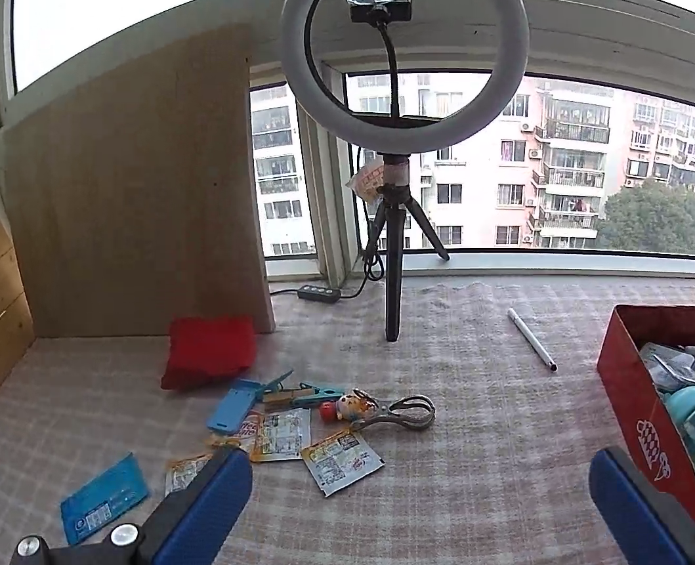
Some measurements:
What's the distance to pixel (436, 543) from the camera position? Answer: 26.4 centimetres
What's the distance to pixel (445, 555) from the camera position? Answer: 25.4 centimetres
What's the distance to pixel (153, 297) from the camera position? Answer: 55.5 centimetres
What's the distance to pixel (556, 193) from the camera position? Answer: 55.6 centimetres
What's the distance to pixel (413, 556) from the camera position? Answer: 25.8 centimetres
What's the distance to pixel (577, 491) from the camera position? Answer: 27.4 centimetres
